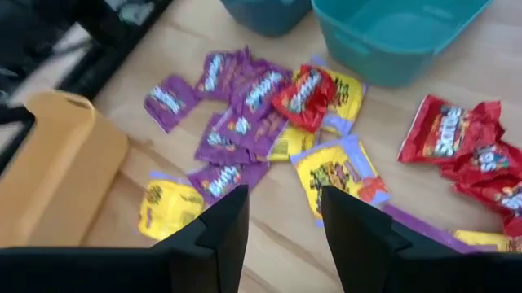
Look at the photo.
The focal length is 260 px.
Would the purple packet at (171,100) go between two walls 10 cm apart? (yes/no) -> Yes.
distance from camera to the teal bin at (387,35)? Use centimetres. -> 33 cm.
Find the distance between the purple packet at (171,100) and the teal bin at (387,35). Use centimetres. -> 30 cm.
